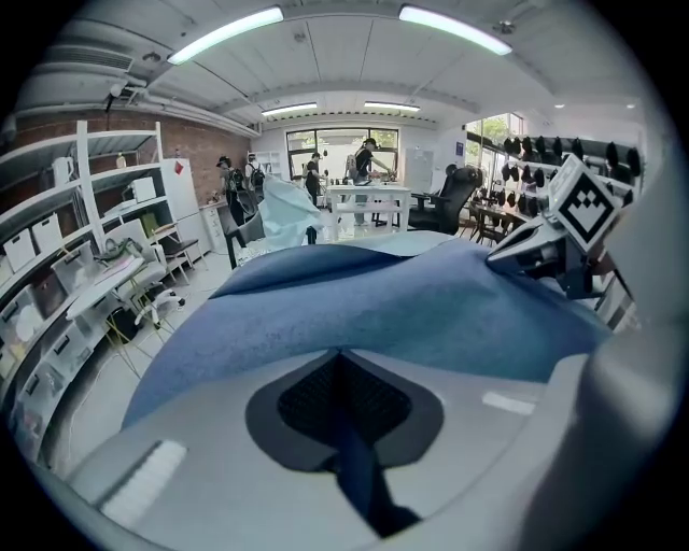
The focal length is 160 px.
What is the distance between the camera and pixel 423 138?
3.983 m

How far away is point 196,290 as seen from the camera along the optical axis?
1458mm

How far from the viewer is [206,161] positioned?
2528 millimetres

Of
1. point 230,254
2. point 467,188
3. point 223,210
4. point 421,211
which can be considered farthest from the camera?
point 223,210

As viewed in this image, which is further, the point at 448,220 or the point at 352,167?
the point at 352,167

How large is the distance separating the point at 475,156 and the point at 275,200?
286.29 inches

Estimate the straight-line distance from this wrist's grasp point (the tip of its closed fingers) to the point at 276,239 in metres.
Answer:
0.937

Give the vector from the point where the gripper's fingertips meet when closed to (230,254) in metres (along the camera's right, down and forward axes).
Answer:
(-0.659, -0.159, 0.738)

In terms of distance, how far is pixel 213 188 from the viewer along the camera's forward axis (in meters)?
2.934

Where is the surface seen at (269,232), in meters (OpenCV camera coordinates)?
(-0.442, -0.243, 0.940)

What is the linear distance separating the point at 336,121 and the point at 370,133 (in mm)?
1149

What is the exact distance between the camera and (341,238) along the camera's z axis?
259.5 centimetres

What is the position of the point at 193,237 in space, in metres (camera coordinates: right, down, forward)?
(-2.310, -0.549, 1.984)

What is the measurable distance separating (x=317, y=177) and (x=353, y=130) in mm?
2240

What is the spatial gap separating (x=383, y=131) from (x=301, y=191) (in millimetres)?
5253

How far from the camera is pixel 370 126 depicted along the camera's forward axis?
400.6cm

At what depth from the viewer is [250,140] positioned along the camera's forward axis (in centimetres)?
406.5

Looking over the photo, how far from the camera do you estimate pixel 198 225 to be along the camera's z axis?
2.086 metres

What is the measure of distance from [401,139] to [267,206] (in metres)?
5.428

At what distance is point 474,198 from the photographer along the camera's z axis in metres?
4.642

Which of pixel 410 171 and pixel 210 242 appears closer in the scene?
pixel 210 242

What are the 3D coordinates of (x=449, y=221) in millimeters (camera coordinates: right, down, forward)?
(1149, -548, 1507)

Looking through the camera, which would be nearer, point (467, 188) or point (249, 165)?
point (467, 188)

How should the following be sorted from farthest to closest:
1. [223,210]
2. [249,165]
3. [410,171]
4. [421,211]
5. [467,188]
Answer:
1. [410,171]
2. [249,165]
3. [223,210]
4. [421,211]
5. [467,188]

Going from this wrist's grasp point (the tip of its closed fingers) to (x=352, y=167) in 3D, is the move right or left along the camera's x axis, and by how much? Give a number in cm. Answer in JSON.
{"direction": "right", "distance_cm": 18.2}

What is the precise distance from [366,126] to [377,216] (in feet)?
11.351
